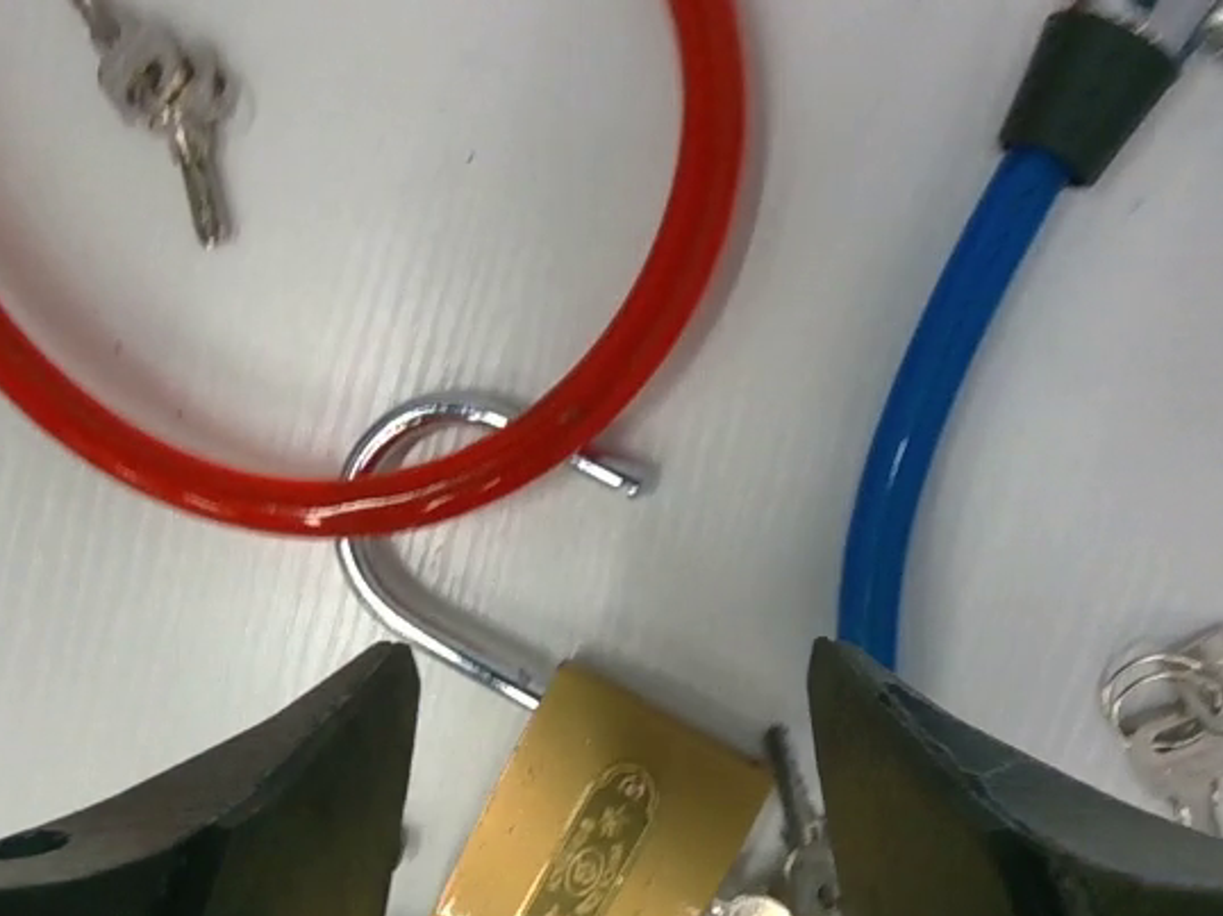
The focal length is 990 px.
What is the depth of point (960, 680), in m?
0.201
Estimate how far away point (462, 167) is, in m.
0.202
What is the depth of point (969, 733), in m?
0.105
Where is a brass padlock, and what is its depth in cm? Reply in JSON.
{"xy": [624, 805], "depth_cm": 19.9}
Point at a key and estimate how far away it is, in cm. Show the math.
Position in the image: (1178, 751)
Edges: (1131, 763), (1220, 780)
Apparent size = √((1220 - 1131)² + (780 - 763)²) = 91 px
Actual size ≈ 1.7 cm
Depth = focal length × actual size / apparent size = 990 × 1.7 / 91 = 18.5 cm
